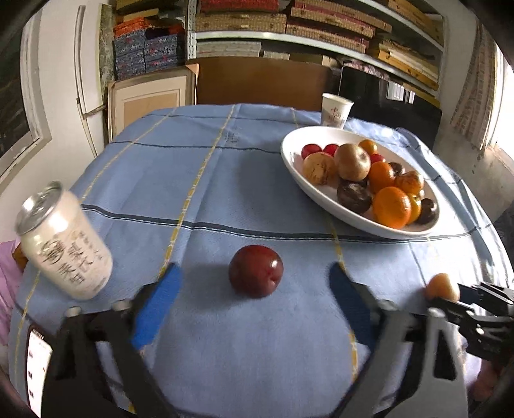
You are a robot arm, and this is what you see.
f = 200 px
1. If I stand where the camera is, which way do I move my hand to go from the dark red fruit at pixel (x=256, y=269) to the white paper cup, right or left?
right
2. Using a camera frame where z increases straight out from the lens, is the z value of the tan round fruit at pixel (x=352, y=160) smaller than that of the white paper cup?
yes
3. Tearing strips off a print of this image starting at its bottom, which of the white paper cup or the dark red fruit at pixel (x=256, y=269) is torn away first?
the dark red fruit
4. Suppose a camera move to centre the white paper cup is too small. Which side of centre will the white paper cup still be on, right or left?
right
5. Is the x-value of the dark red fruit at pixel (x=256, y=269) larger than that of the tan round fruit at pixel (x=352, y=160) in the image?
no
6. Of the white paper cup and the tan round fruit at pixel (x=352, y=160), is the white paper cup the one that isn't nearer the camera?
yes
